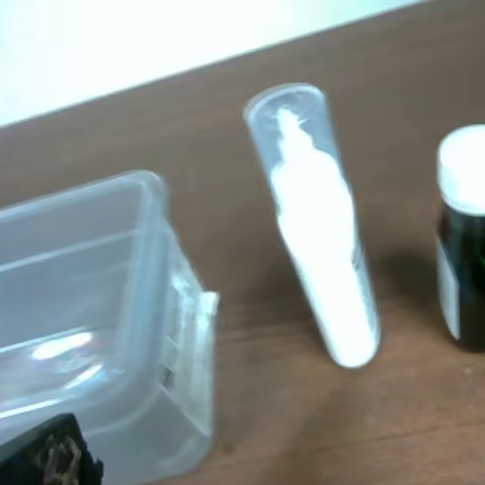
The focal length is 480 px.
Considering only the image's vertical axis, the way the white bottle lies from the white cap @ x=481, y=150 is down.
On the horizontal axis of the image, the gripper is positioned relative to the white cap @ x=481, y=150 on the left.
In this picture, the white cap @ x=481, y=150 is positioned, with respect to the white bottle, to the right.
